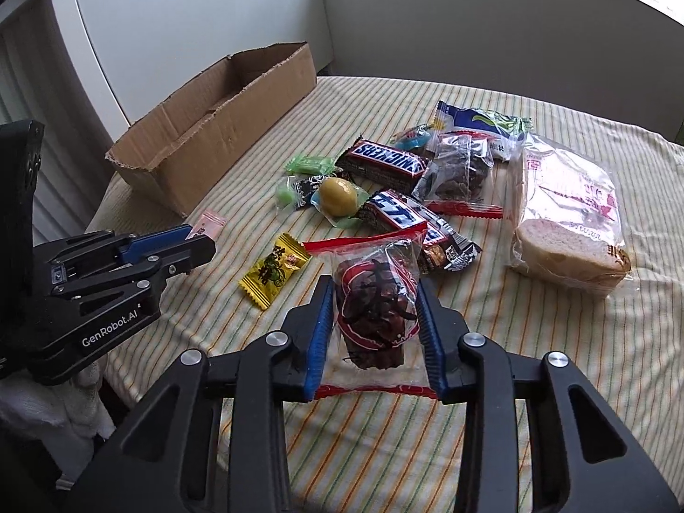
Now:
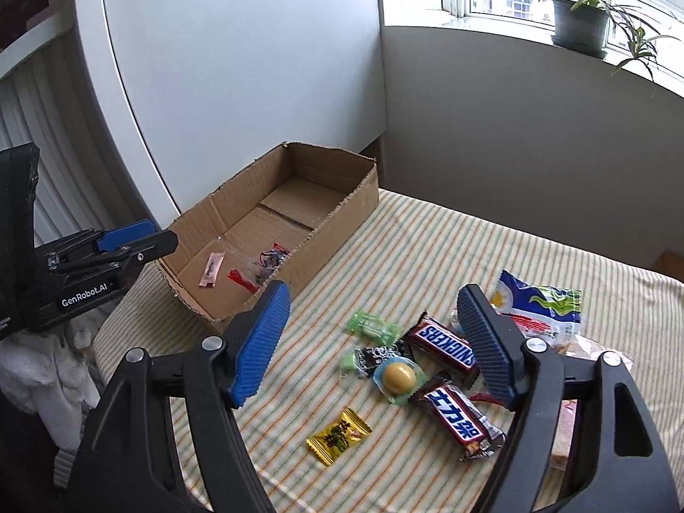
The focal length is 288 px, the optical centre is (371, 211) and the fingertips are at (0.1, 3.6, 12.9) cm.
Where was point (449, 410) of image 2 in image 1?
[396, 211]
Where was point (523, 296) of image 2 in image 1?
[465, 116]
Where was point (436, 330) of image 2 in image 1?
[372, 147]
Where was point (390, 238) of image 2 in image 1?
[327, 102]
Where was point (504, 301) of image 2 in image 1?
[445, 124]
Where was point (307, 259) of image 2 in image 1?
[243, 117]
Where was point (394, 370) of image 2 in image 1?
[330, 184]
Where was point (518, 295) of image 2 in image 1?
[459, 116]
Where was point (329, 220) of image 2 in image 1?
[262, 79]
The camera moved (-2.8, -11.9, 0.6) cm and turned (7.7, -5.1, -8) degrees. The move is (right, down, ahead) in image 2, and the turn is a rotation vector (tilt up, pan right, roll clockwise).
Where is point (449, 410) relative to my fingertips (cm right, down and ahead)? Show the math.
Match in image 1: (396, 211)
Lens distortion: too large to triangulate
Estimated depth ≈ 16.7 cm
Right of the camera ≈ 5.7 cm
Down from the camera ≈ 14.5 cm
Offset = (right, down, depth) - fingertips = (5.7, 14.5, 16.7) - (0.1, 3.6, 12.9) = (5.6, 10.9, 3.8) cm
Would the fingertips close on that exact spot? no
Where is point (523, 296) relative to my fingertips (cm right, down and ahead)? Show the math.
Match in image 1: (465, 116)
Lens distortion: too large to triangulate
Estimated depth ≈ 23.3 cm
Right of the camera ≈ 14.2 cm
Down from the camera ≈ 7.9 cm
Offset = (right, down, depth) - fingertips = (14.2, 7.9, 23.3) - (0.1, 3.6, 12.9) = (14.1, 4.3, 10.4) cm
Would the fingertips close on that exact spot? no
